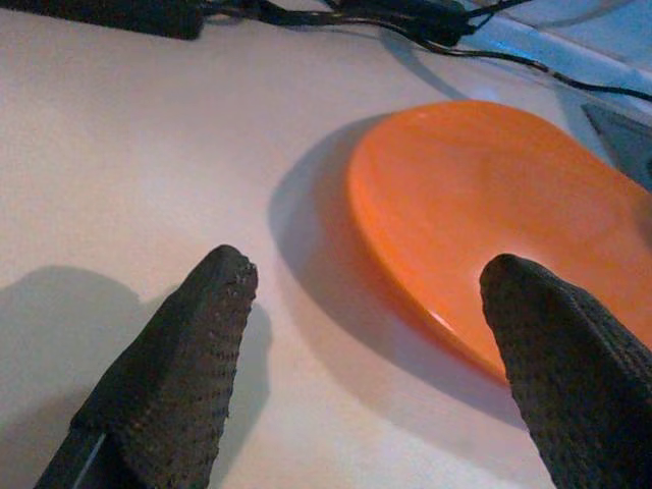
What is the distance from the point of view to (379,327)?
15.0cm

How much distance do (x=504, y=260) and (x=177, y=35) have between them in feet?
0.83

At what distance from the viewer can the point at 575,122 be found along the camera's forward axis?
0.39 meters

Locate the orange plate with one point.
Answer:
[509,195]

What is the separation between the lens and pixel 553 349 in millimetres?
74

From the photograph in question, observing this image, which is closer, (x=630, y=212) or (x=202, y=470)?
(x=202, y=470)

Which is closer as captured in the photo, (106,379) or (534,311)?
(106,379)

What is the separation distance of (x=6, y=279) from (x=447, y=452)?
14.2 cm

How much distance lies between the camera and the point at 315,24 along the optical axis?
0.34m

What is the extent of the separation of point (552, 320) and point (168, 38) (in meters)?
0.27

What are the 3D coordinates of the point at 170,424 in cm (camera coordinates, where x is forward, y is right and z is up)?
(6.0, -2.3, -2.6)

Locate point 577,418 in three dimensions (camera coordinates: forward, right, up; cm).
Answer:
(6.7, 4.0, -2.7)

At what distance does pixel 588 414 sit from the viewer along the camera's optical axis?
0.06 meters

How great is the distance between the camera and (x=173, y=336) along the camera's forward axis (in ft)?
0.21

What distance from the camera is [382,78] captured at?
308 millimetres

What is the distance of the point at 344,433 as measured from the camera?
0.12 meters

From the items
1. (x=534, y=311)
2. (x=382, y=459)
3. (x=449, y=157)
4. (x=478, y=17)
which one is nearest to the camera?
(x=534, y=311)

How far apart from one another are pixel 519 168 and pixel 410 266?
0.468 ft
